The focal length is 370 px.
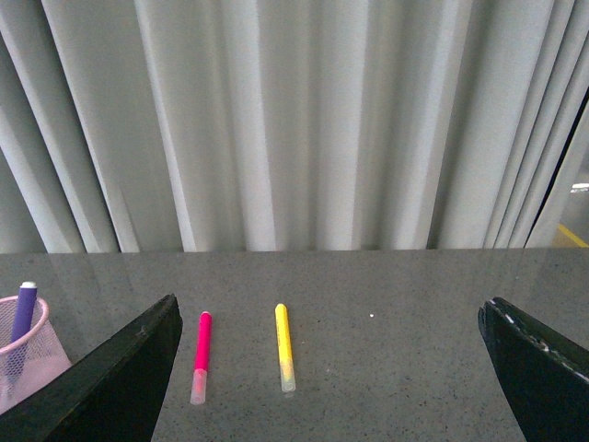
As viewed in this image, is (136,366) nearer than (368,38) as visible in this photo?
Yes

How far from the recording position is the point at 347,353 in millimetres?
455

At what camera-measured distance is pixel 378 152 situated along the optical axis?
0.628 metres

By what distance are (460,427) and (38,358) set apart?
432 millimetres

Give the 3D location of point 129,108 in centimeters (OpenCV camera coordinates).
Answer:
(-26.0, -18.4, 57.0)

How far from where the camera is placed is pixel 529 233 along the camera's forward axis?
650mm

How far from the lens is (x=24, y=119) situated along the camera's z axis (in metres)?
0.540

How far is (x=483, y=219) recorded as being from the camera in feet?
2.063

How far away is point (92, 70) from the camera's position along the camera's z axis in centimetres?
51.0

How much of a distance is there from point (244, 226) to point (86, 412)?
629 mm

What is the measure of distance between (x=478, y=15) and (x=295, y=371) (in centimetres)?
52.9

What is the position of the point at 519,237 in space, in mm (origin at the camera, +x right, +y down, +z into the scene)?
(400, 21, 648)

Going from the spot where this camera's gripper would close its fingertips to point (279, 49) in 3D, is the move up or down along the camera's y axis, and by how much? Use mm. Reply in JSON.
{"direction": "up", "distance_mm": 275}

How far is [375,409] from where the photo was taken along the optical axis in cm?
38.8

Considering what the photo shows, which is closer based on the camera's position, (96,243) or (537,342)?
(537,342)

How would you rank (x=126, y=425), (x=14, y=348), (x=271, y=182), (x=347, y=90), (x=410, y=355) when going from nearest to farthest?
(x=126, y=425) → (x=14, y=348) → (x=410, y=355) → (x=347, y=90) → (x=271, y=182)

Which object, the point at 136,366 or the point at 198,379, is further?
the point at 198,379

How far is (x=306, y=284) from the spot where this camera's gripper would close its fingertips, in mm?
482

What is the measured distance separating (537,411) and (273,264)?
1.842 ft

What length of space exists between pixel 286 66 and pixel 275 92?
41 millimetres

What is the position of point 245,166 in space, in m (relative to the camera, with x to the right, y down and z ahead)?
(-0.083, -0.099, 0.611)

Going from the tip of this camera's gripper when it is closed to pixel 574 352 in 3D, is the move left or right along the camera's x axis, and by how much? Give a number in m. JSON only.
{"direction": "right", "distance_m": 0.049}

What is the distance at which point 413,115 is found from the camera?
22.44 inches

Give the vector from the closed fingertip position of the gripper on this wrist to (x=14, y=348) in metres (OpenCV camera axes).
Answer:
(-0.265, 0.090, 0.232)

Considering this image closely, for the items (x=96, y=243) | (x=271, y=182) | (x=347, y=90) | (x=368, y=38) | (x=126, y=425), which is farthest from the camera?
(x=96, y=243)

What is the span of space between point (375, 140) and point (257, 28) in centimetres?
25.5

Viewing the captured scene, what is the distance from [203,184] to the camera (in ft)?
2.066
